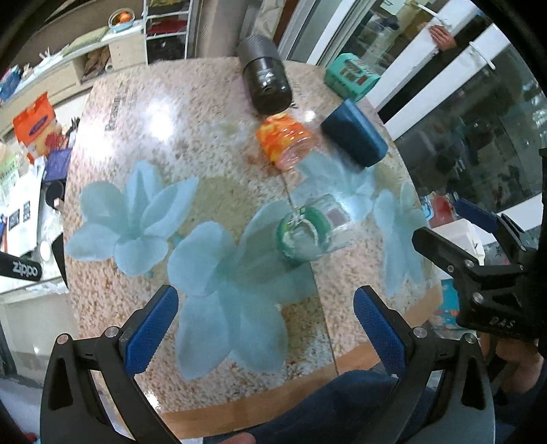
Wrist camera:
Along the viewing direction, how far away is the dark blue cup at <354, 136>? Roughly 32.8 centimetres
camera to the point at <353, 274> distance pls Roughly 30.1 centimetres
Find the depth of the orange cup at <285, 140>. Roughly 25.5 centimetres
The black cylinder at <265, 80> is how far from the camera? Roughly 28.0 centimetres
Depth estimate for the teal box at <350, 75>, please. Roughly 33.9 centimetres
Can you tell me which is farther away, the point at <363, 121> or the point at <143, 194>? The point at <363, 121>
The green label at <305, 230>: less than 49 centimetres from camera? Yes
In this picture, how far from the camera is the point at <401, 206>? Roughly 38.0 centimetres
